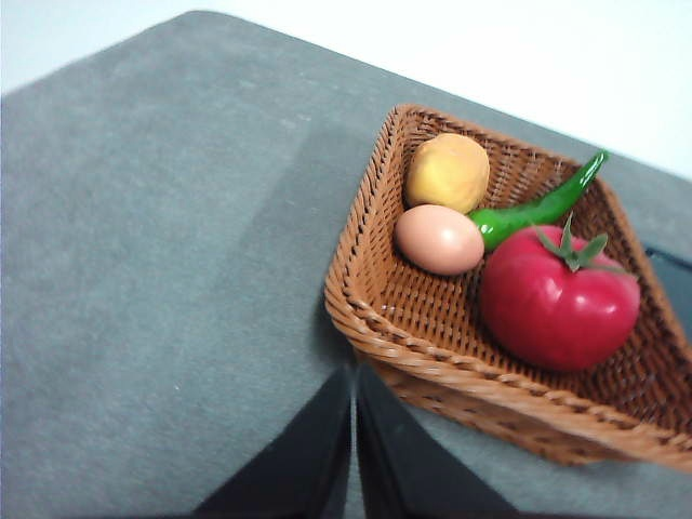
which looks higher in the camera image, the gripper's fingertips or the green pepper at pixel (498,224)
the green pepper at pixel (498,224)
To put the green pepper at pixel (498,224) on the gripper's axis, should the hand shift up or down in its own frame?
down
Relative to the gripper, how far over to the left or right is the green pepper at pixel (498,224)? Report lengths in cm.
10.4 cm right
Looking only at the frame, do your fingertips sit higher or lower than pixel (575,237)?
lower
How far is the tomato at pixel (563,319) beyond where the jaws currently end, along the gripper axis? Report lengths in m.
0.123 m
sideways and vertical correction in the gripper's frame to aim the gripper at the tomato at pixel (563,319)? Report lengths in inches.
4.2 in right, 1.8 in down
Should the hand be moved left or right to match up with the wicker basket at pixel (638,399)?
right
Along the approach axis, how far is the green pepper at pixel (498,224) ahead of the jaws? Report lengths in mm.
237 mm
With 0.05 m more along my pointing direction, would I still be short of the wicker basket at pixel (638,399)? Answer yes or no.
yes
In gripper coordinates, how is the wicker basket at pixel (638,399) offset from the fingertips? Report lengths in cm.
14.9 cm right, 9.0 cm down, 11.4 cm forward
